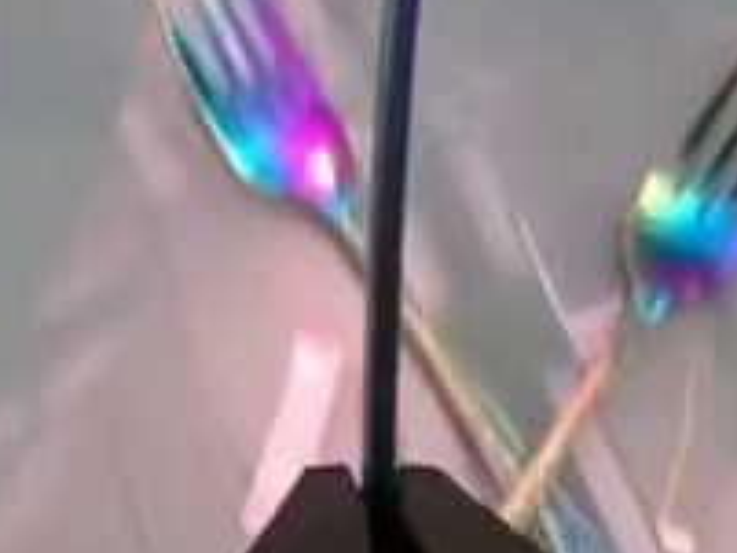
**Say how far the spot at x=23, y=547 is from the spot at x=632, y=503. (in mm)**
113 mm

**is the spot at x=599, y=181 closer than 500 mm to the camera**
yes

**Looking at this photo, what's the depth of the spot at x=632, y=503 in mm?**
220 mm

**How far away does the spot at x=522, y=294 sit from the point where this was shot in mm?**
235 mm

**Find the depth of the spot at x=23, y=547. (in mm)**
217 mm

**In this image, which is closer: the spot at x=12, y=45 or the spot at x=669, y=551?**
the spot at x=669, y=551

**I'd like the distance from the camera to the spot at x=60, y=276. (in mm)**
239 mm

